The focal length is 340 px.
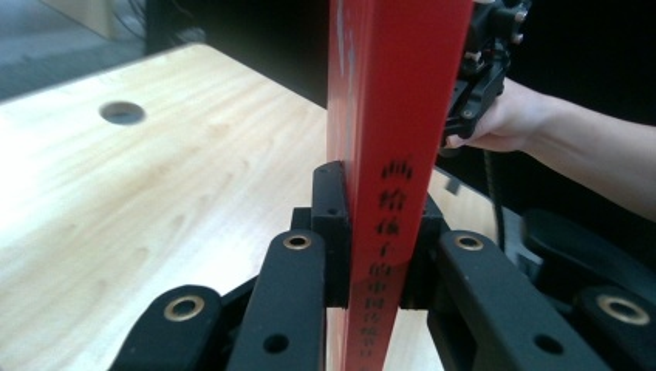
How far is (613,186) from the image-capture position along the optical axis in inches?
13.79

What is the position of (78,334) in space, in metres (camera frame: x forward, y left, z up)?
(0.247, 0.186, -0.111)

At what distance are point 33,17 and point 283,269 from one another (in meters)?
2.01

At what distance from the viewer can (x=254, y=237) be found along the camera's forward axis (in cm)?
35.9

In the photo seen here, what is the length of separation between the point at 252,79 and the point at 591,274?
570 millimetres

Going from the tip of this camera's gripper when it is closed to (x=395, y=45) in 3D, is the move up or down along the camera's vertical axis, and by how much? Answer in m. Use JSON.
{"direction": "up", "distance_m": 0.023}

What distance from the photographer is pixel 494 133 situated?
0.33 metres

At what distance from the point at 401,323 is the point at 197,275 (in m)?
0.21

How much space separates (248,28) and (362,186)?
0.69 meters

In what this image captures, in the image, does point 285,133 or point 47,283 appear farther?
point 285,133

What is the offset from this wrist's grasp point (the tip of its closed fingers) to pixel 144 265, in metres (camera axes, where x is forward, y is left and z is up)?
(0.188, 0.174, -0.069)

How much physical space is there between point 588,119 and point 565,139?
28 mm

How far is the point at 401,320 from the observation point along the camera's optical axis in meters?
0.34

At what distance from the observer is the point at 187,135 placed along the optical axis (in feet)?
1.43

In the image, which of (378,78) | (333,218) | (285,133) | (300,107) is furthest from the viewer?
(300,107)

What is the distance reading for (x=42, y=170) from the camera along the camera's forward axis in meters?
0.33

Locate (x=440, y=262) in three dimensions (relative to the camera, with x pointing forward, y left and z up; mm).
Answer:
(76, -25, -17)

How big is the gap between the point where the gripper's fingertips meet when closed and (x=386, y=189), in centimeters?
4.5

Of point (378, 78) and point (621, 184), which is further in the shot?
point (621, 184)

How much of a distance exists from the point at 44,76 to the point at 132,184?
49.19 inches

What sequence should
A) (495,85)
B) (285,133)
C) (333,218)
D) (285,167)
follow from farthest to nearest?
1. (285,133)
2. (285,167)
3. (495,85)
4. (333,218)

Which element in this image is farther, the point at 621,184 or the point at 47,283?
the point at 621,184

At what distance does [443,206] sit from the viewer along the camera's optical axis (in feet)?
1.67

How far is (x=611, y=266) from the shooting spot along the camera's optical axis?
42.6 centimetres

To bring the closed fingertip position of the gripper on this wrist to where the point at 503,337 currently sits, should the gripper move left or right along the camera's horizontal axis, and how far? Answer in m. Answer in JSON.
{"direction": "right", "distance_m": 0.017}

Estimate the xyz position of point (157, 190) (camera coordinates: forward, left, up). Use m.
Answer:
(0.360, 0.184, -0.006)

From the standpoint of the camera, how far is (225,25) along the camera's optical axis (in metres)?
0.68
